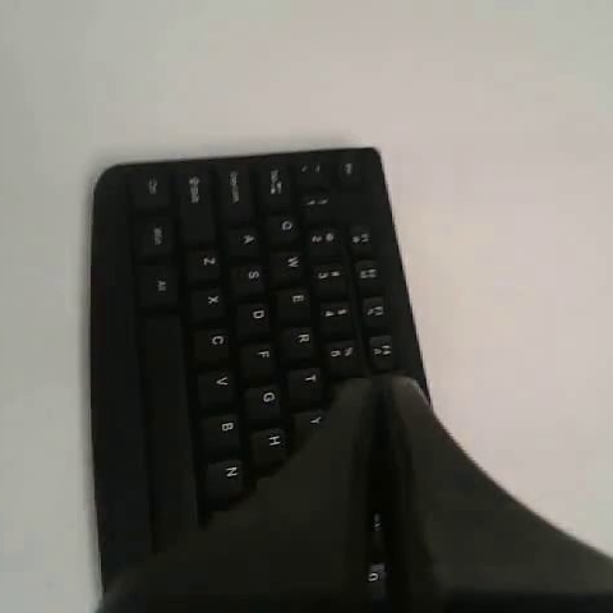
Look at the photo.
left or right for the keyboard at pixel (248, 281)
For the keyboard at pixel (248, 281), it's left.

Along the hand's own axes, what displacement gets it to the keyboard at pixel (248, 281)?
The gripper should go 5.7 cm left, 3.0 cm down and 17.6 cm forward.

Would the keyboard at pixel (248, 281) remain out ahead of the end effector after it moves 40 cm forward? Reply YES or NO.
NO.

